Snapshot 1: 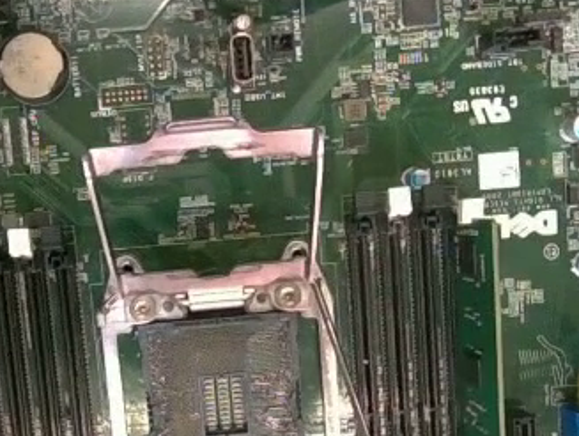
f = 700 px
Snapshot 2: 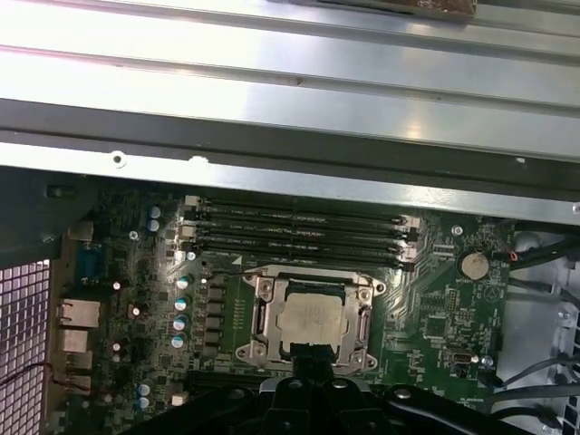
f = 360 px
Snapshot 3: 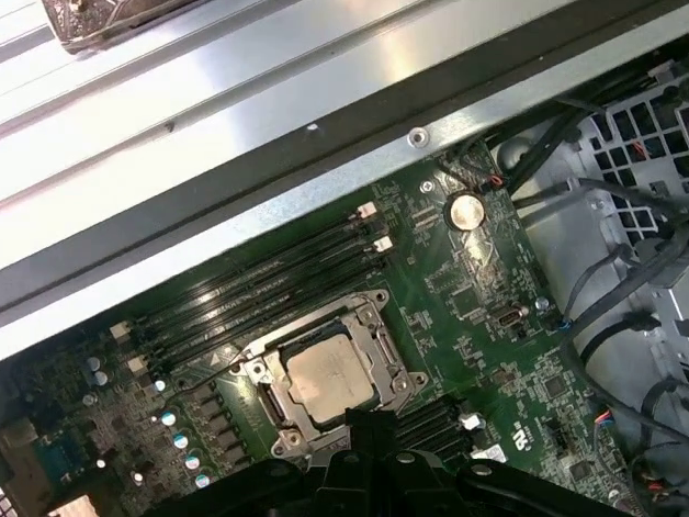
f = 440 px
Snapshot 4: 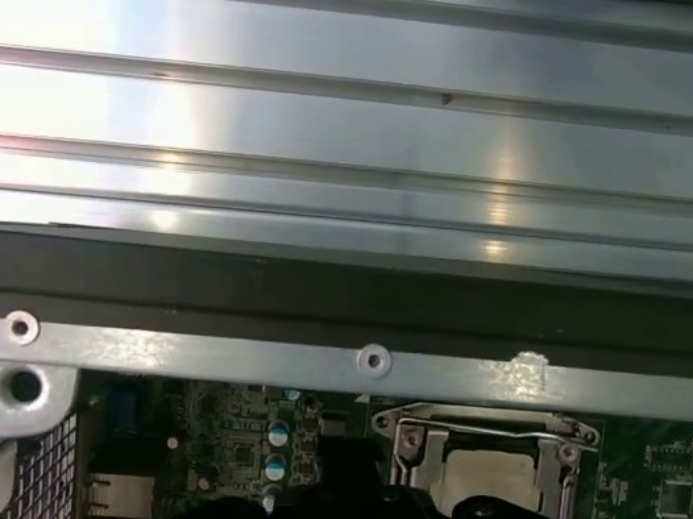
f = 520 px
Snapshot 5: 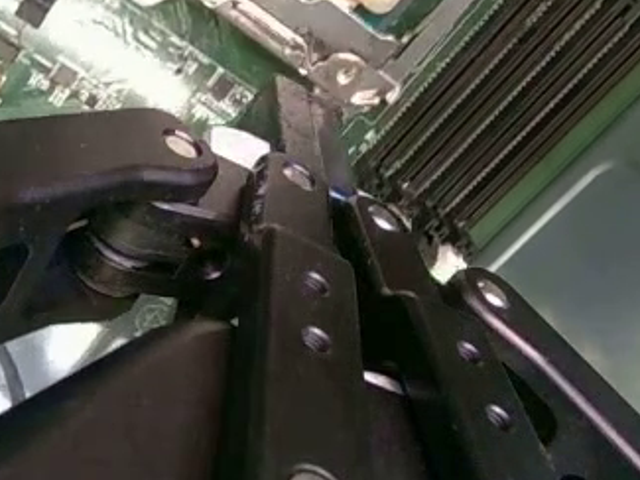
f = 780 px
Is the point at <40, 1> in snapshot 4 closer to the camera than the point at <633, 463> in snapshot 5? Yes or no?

No.

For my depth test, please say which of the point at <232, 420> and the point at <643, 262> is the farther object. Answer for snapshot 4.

The point at <643, 262>.

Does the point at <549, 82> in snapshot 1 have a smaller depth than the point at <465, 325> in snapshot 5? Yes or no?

No.

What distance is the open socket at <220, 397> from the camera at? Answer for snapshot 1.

0.225 m.

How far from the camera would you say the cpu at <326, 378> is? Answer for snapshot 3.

0.251 m.

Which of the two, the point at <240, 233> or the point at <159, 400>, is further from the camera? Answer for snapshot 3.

The point at <159, 400>.

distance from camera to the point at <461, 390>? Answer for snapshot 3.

0.266 m.

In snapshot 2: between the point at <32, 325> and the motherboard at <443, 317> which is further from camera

The motherboard at <443, 317>.

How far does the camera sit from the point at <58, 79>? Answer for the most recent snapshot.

0.195 m.

